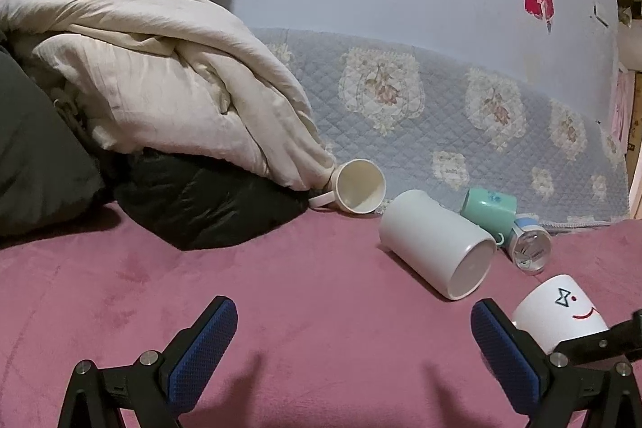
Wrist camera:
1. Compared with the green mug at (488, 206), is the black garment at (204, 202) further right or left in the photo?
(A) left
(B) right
A
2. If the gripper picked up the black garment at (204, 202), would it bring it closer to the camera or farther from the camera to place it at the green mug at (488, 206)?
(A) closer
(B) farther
B
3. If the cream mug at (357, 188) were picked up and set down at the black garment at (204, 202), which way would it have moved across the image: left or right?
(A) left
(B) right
A
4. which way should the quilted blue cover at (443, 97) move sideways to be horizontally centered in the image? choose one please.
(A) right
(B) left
B
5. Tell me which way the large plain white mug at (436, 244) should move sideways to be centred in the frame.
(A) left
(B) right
A
